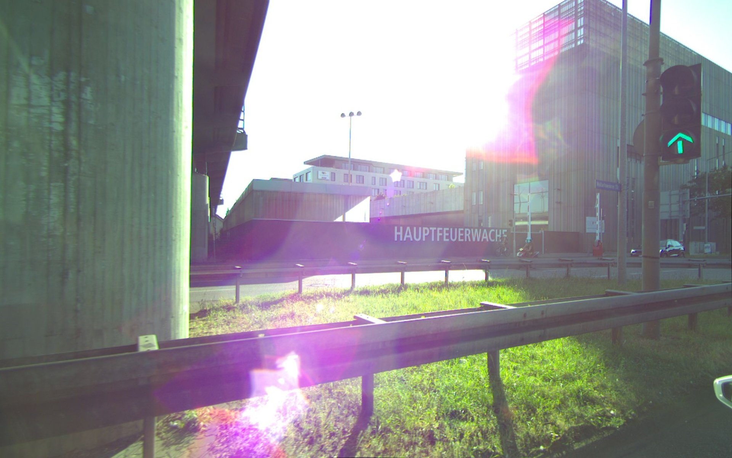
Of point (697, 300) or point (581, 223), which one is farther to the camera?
point (581, 223)

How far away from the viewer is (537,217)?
50.3 meters

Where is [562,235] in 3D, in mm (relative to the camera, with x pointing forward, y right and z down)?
(39248, 20306, 338)

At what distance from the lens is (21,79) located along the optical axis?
7.11 ft

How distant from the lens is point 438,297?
7.30 meters

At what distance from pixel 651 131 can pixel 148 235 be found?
6065mm

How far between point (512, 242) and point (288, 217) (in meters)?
17.0

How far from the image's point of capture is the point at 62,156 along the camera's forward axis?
2.26 meters

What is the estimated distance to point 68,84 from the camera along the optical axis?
90.1 inches

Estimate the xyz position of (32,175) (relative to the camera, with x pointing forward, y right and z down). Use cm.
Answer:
(220, -198, -32)

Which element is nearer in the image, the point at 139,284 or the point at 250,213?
the point at 139,284

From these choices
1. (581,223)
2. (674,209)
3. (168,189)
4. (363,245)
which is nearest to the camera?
(168,189)

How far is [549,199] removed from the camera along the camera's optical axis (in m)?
43.1

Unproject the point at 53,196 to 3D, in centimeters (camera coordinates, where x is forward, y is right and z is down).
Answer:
(225, -189, -20)

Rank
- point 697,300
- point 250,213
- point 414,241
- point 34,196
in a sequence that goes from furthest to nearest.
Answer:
point 414,241, point 250,213, point 697,300, point 34,196

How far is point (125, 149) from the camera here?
2.48m

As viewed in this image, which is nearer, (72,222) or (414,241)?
(72,222)

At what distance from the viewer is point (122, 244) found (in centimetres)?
246

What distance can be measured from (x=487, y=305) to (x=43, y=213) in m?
6.17

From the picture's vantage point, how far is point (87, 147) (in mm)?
2337

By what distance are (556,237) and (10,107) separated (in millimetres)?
42350

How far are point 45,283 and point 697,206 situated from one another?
59.5 m

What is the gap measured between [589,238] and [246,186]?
1420 inches
